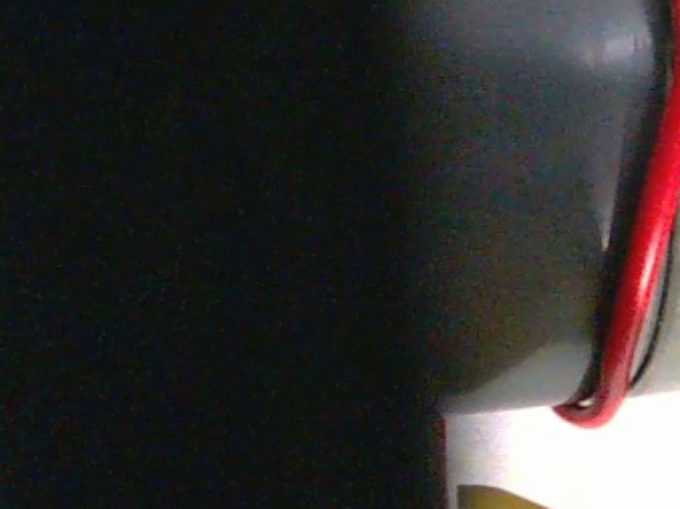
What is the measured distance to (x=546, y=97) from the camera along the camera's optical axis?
5.3 centimetres

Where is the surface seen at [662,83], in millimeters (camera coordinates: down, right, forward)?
(-12, 23, 54)

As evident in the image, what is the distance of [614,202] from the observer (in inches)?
2.22

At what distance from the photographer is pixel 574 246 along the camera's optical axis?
0.057m

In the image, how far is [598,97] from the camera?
2.12 inches

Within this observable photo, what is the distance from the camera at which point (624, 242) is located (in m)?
0.058

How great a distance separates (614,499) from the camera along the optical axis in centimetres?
31.9

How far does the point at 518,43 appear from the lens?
5.2cm

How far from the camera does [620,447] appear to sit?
1.062 feet

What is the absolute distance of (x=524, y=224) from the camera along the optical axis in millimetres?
56
